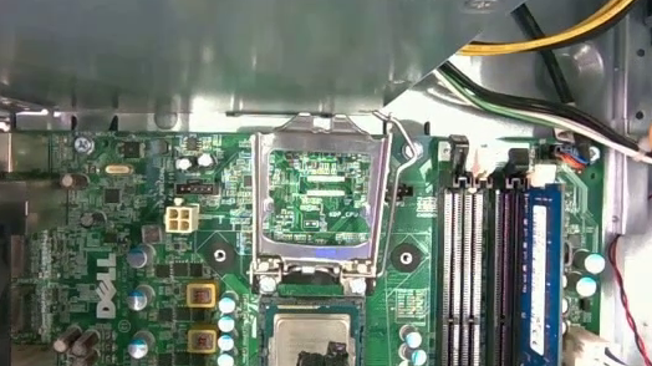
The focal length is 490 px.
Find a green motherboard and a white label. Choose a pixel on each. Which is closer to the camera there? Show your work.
Green motherboard: pixel (142, 272), depth ≈ 20.1 cm
White label: pixel (538, 211), depth ≈ 18.0 cm
Compare the depths: 18.0 < 20.1
Closer: white label
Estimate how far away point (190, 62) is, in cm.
11.4
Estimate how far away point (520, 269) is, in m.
0.192
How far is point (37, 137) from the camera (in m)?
0.192
